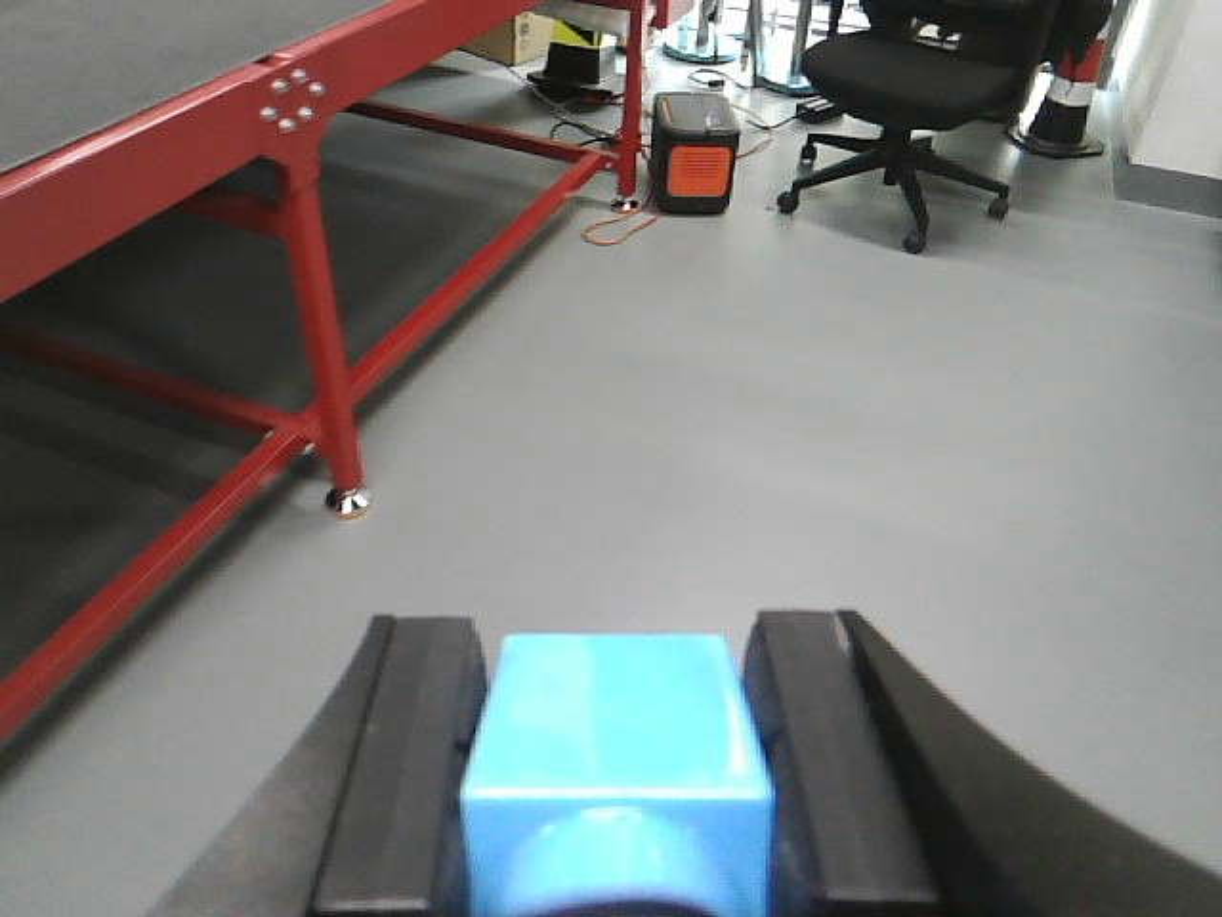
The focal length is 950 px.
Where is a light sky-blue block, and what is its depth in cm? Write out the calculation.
Location: (617, 784)
Endpoints: (466, 775), (766, 775)
Span in the image = 766 − 466 = 300 px
Actual span ≈ 2.8 cm
Distance from the camera = focal length × actual span / span in the image = 950 × 2.8 / 300 = 8.9 cm
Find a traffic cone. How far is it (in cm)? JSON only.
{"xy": [1054, 134], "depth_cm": 293.3}
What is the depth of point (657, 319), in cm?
213.3
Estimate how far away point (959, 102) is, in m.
2.19
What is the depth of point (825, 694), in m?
0.10
